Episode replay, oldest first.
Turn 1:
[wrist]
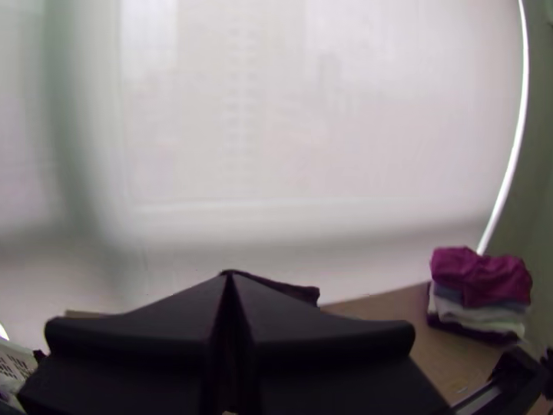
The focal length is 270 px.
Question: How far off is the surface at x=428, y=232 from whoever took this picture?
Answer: around 69.6 centimeters

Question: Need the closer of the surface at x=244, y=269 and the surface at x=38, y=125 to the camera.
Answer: the surface at x=38, y=125

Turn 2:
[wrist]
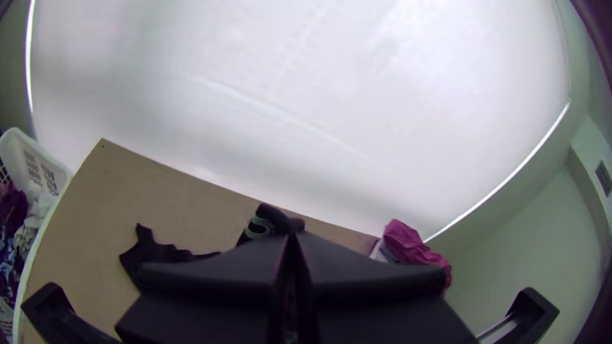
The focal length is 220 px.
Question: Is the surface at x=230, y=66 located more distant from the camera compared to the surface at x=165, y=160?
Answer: no

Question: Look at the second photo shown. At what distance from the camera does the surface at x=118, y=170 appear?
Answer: around 40.6 centimeters

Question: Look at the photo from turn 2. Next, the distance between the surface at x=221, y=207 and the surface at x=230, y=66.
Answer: around 32.7 centimeters

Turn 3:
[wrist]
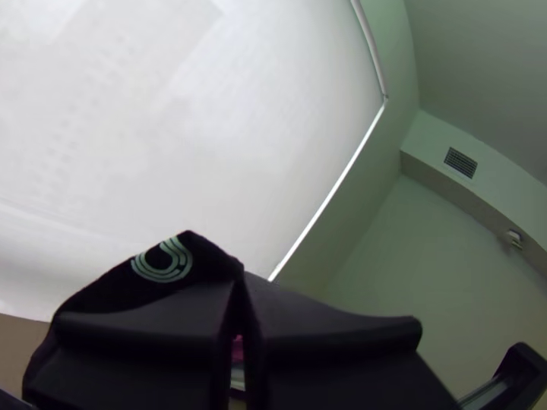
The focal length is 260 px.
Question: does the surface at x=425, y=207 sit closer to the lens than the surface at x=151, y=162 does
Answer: no

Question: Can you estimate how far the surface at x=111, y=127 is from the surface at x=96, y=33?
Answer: around 18.5 centimeters

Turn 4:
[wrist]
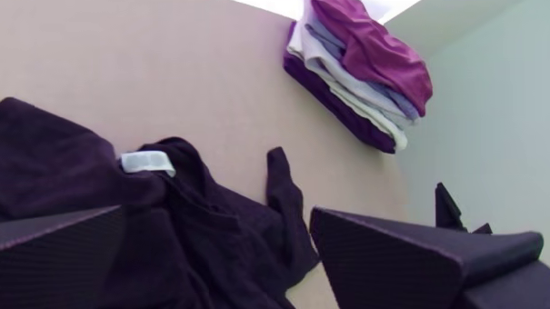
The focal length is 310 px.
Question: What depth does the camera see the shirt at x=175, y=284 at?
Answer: around 21.0 centimeters

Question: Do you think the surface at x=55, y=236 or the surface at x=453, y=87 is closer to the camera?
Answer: the surface at x=55, y=236

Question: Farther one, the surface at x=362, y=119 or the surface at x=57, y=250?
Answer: the surface at x=362, y=119

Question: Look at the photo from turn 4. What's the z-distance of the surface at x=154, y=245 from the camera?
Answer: around 20.1 centimeters

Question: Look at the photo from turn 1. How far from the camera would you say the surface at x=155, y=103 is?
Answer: around 36.1 centimeters

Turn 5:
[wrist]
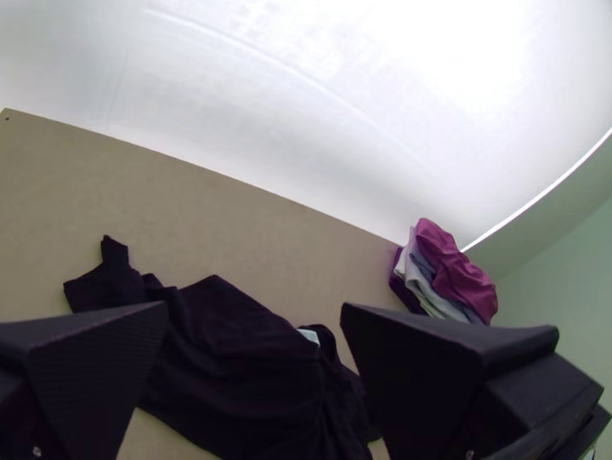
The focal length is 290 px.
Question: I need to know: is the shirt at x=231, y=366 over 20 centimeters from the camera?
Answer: yes

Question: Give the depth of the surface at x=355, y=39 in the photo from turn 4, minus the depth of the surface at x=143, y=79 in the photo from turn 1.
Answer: 16.2 centimeters

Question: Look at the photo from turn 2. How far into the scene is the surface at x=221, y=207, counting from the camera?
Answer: around 51.9 centimeters

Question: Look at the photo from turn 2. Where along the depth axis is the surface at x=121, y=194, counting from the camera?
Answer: around 38.4 centimeters

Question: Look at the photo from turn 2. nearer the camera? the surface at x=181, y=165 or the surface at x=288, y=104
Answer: the surface at x=288, y=104

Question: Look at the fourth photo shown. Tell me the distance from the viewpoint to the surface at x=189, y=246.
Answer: around 26.2 centimeters

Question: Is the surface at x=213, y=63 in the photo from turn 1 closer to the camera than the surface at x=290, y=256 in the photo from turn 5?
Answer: yes

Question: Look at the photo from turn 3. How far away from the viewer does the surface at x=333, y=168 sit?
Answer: around 105.6 centimeters

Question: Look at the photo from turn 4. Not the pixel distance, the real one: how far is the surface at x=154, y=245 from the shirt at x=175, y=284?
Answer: around 3.6 centimeters

